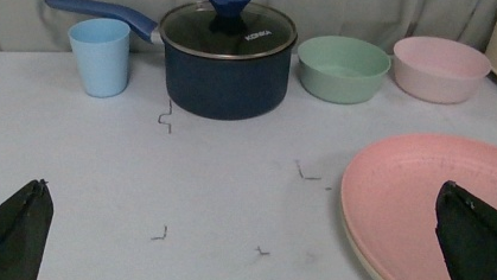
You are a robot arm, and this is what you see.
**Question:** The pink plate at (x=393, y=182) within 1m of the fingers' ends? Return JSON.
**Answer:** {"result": true}

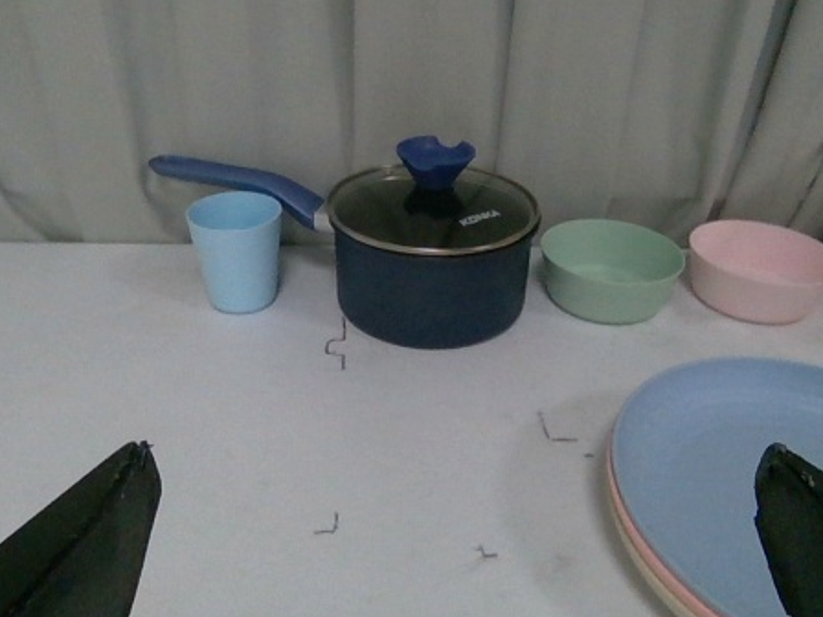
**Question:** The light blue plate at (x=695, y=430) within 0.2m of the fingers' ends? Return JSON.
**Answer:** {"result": false}

